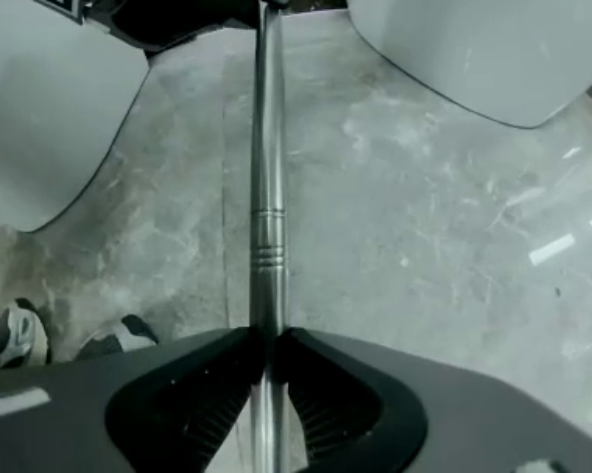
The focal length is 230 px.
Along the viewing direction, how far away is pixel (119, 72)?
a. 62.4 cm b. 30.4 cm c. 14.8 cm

b.

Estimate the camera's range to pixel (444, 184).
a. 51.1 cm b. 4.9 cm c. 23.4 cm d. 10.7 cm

c.

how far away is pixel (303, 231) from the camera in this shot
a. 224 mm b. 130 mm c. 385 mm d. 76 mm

a.

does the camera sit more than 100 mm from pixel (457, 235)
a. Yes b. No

a.

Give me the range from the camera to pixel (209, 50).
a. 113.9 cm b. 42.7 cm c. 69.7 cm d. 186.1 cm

b.

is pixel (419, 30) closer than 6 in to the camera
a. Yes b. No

b.

